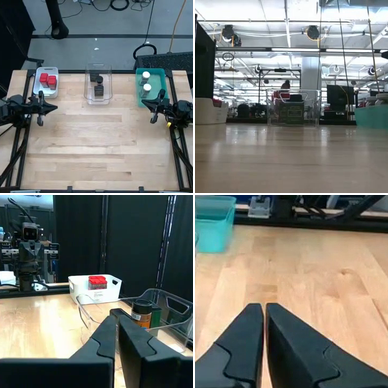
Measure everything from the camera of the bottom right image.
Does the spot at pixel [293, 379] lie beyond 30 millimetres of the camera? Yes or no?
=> yes
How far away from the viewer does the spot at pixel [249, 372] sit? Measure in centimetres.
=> 6.3
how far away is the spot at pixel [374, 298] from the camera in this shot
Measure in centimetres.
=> 51.1
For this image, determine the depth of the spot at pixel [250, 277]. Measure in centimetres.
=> 52.6
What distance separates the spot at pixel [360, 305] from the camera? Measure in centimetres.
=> 48.9
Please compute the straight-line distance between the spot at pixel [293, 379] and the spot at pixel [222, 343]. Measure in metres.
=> 0.019
